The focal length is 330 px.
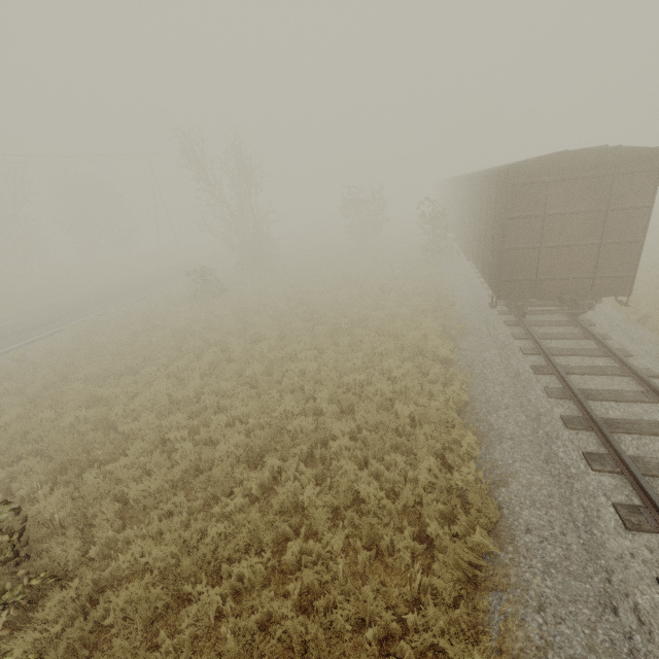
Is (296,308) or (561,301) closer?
(561,301)

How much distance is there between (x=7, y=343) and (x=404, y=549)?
65.5 feet

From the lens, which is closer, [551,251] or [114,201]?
[551,251]

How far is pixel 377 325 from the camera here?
1299 centimetres

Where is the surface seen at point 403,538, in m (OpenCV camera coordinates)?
(1.18, 3.34, 5.28)

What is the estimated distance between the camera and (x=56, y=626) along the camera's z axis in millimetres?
4273

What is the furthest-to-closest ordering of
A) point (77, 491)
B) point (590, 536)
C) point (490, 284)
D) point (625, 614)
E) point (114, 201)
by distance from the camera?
point (114, 201) → point (490, 284) → point (77, 491) → point (590, 536) → point (625, 614)

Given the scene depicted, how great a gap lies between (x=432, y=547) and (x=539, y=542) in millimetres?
1517

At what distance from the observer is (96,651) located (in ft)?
14.6

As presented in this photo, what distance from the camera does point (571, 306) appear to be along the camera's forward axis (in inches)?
416

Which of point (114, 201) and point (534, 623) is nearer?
point (534, 623)

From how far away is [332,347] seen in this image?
11.7 m

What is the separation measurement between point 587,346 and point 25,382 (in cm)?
1731

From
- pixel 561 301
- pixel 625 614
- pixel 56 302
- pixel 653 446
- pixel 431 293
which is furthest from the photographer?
pixel 56 302

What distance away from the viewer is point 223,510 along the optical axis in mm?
5906

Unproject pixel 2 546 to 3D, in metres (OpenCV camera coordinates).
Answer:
(-4.60, 3.05, 4.63)

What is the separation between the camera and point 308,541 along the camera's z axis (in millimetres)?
5562

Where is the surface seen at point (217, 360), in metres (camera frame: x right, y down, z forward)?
(-4.00, 1.12, 11.80)

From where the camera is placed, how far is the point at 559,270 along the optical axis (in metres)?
9.41
